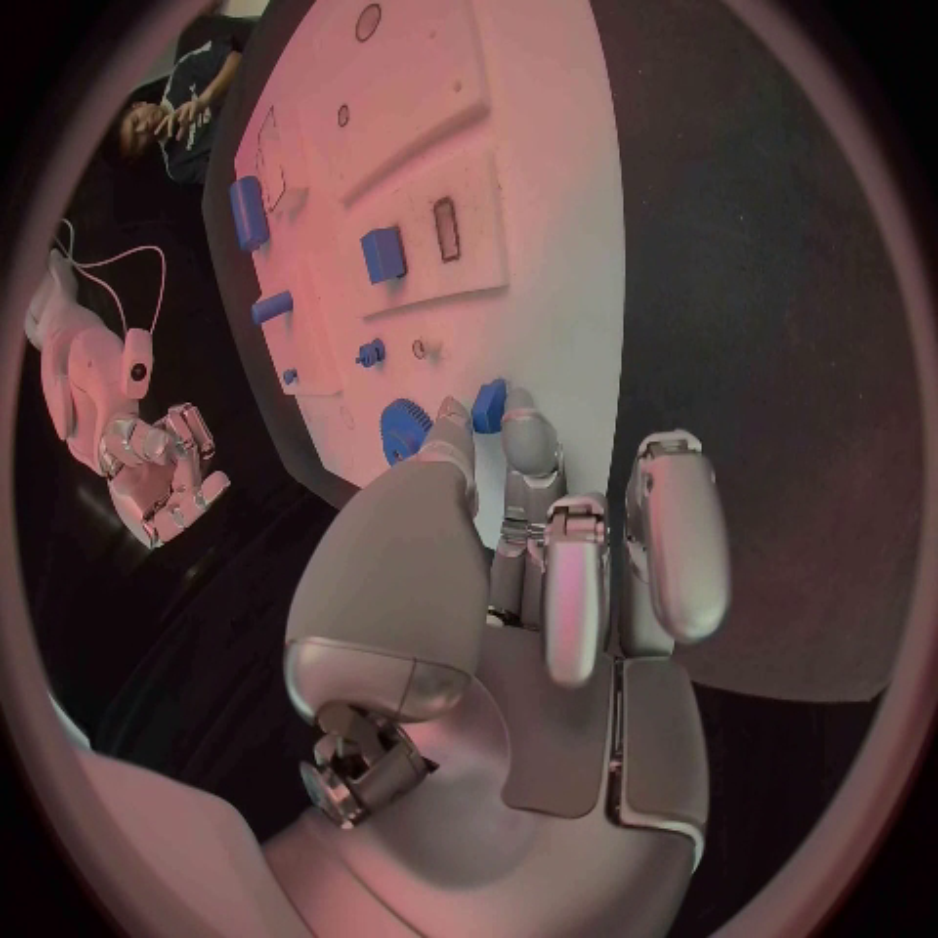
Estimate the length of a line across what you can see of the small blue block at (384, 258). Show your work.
Real size ≈ 2.3 cm
Endpoints: (378, 228), (388, 278)
Apparent size = √((388 − 378)² + (278 − 228)²) = 51 px
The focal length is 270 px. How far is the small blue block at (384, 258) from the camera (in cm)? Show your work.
Distance = focal length × real size ÷ apparent size = 270 × 2.3 ÷ 51 = 12.2 cm
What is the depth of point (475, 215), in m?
0.10
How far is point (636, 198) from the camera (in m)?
0.07
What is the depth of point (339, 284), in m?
0.17
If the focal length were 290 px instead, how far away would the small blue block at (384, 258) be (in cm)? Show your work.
Distance = focal length × real size ÷ apparent size = 290 × 2.3 ÷ 51 = 13.1 cm
